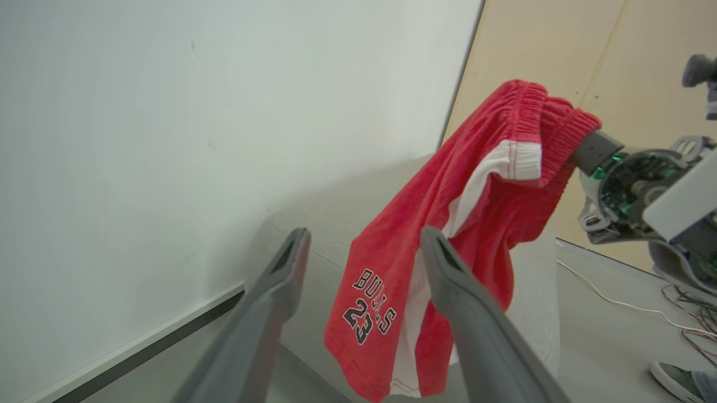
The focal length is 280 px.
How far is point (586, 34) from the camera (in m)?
1.077
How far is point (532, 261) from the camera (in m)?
0.550
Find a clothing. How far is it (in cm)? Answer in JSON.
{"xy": [513, 141], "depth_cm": 14.6}
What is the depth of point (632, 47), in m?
1.015
